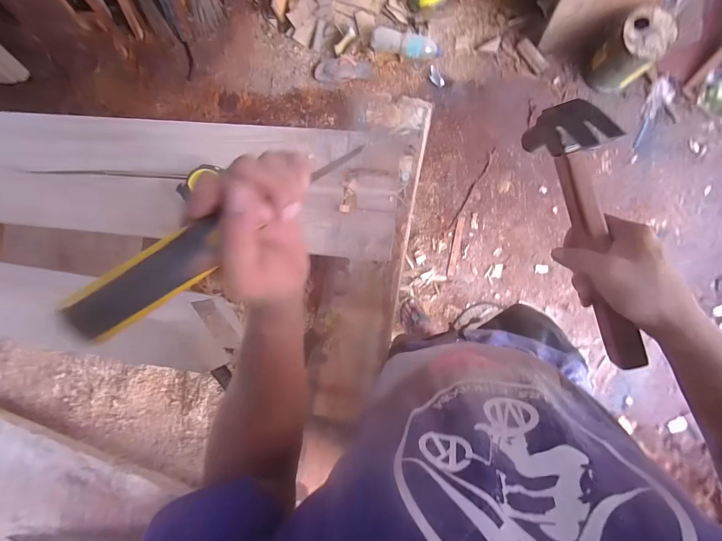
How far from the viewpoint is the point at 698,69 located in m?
1.174

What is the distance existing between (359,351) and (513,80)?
1315 mm

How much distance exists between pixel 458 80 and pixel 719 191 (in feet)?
3.479

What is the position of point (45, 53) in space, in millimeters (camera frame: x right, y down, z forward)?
(-1510, -1040, 1534)

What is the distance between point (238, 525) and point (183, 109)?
5.499ft

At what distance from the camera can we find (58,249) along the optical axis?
1392mm

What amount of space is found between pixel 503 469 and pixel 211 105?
5.487 feet

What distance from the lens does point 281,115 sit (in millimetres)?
1389

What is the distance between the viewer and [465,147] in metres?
1.295

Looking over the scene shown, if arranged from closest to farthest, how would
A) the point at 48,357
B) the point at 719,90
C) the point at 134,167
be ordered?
the point at 134,167 < the point at 48,357 < the point at 719,90

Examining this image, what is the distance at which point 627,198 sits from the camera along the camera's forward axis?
1.192 m

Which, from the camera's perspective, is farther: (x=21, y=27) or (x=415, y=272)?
(x=21, y=27)

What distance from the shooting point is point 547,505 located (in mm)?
192

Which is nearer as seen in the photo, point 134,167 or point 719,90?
point 134,167

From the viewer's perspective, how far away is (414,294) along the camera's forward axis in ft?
4.229

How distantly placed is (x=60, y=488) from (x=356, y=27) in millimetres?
1670

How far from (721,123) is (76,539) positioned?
2.165 meters

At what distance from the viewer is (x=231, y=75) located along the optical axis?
143.0 cm

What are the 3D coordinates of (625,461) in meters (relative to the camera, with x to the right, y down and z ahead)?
(0.189, 0.137, 0.229)

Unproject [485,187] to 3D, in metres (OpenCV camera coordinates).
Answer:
(0.492, -0.331, 1.274)

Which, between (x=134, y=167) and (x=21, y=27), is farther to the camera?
(x=21, y=27)

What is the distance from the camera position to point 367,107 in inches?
20.06

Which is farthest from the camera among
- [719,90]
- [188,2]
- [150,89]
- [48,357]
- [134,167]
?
[150,89]
